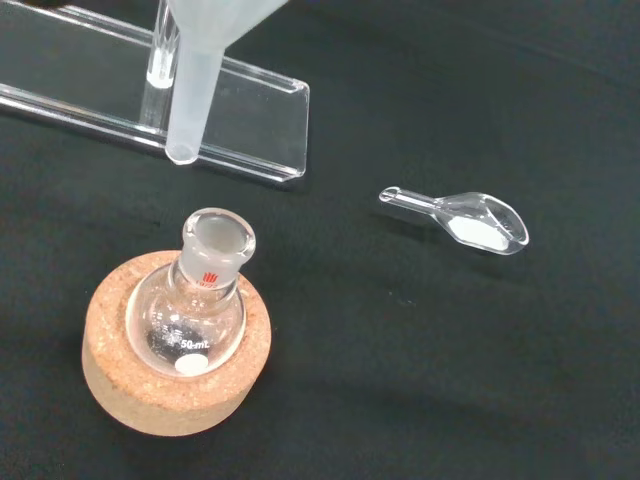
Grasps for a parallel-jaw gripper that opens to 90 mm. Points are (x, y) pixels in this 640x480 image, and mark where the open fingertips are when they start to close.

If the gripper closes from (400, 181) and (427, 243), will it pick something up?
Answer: Yes

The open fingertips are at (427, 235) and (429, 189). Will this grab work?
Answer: Yes

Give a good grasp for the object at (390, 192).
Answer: [[437, 236], [442, 191]]

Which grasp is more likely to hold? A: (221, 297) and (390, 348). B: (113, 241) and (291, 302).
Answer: B

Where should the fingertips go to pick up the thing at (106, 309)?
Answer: [[107, 253], [287, 320]]

